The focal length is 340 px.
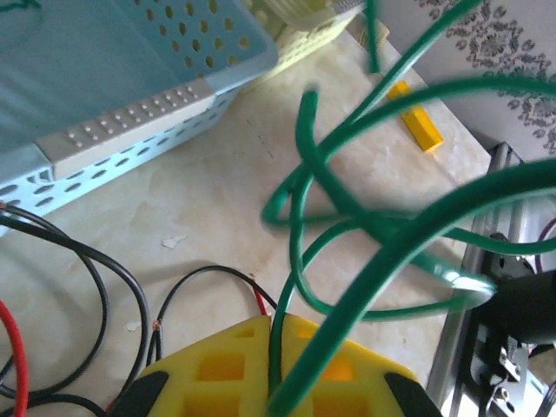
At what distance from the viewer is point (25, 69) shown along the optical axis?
0.205 m

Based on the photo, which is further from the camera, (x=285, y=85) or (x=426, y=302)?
(x=285, y=85)

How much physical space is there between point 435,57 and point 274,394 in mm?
597

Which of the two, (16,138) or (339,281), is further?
(339,281)

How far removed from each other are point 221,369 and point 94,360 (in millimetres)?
131

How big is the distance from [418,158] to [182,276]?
308mm

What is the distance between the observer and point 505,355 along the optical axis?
29.9 cm

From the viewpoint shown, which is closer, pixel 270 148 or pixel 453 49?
pixel 270 148

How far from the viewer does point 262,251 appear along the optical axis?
24.2 cm

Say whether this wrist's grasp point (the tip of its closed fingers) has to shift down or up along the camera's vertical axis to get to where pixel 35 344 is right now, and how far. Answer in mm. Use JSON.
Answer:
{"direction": "down", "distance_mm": 29}

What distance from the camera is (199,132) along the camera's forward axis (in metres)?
0.248

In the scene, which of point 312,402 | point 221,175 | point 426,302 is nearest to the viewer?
point 312,402

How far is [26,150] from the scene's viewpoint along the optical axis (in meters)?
0.112

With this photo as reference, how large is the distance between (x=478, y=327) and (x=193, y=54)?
0.333 m

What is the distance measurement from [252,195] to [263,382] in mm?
202

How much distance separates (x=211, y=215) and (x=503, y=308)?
0.918 feet

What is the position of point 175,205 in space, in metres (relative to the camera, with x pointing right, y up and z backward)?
(-0.063, 0.004, -0.223)

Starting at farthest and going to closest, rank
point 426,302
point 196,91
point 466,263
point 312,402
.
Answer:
point 466,263, point 426,302, point 196,91, point 312,402

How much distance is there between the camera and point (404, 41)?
0.533m

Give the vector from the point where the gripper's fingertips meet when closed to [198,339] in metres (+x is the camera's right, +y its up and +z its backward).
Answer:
(-0.043, -0.040, -0.103)

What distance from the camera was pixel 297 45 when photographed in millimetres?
280

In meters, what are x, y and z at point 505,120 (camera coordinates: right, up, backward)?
(0.361, 0.141, -0.523)

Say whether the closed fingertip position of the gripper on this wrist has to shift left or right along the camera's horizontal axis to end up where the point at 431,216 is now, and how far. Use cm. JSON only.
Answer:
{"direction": "right", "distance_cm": 2.1}

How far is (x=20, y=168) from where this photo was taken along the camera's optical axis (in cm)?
10.9

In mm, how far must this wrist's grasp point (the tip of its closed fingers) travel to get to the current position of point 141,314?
113

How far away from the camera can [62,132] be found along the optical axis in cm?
12.0

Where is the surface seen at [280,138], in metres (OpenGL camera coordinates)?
(0.007, 0.063, -0.295)
